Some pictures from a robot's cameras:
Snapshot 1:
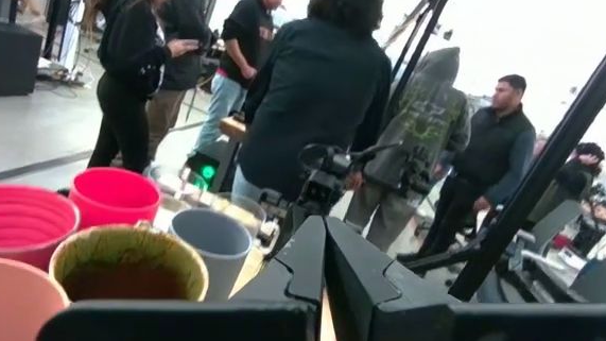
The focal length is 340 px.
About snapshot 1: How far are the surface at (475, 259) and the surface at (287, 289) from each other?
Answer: Around 76.4 centimeters
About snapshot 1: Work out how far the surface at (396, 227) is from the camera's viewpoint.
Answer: Around 174.5 centimeters
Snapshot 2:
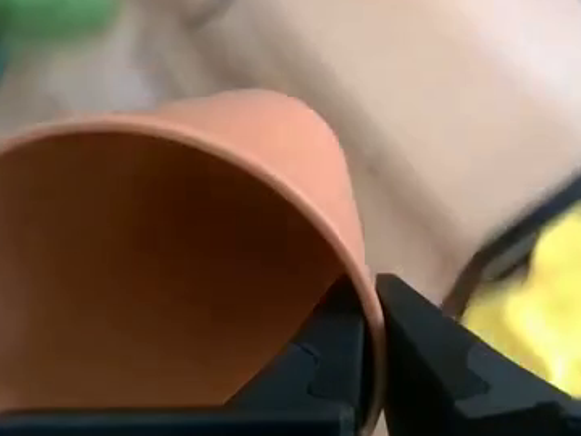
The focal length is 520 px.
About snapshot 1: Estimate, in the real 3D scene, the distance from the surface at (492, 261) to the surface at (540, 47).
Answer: Around 338.0 centimeters
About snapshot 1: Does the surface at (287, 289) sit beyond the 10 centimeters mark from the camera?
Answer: No
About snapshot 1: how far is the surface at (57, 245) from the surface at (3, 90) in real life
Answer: Around 356.5 centimeters
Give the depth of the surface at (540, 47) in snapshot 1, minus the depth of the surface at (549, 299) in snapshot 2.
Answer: 281.5 centimeters
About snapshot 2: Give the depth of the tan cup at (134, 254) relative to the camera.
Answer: Around 15.5 centimeters
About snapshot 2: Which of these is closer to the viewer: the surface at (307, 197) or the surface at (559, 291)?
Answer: The surface at (307, 197)
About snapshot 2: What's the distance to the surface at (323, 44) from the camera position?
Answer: Around 35.9 centimeters
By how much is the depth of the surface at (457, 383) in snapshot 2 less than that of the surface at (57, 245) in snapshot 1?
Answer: 17.3 centimeters
